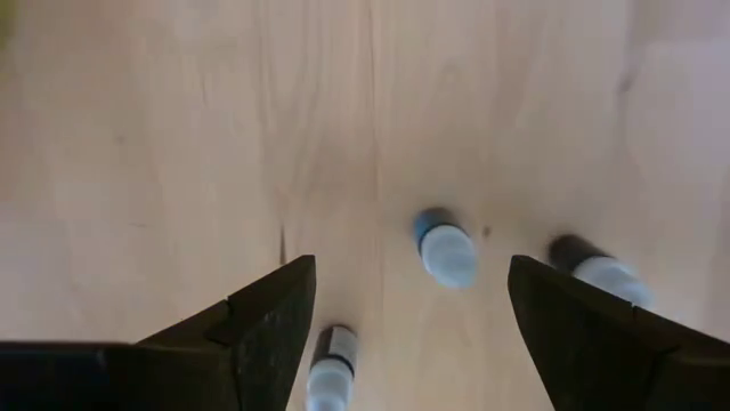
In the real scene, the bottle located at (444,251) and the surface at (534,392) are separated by 101 mm, point to point.
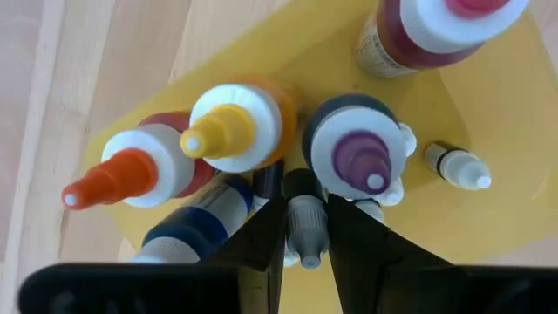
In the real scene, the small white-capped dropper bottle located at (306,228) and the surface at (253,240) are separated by 26 mm, point to point.
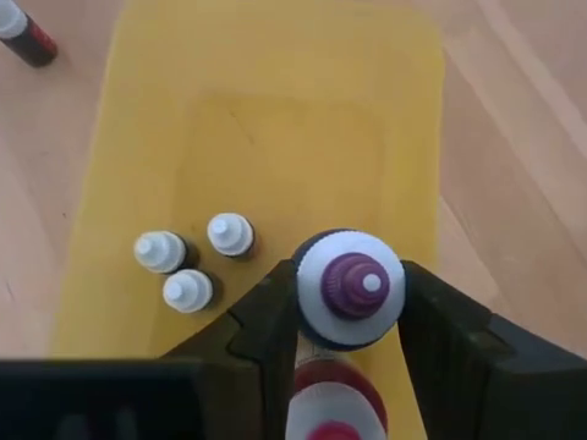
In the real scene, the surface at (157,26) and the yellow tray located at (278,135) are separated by 94 mm, point to point.
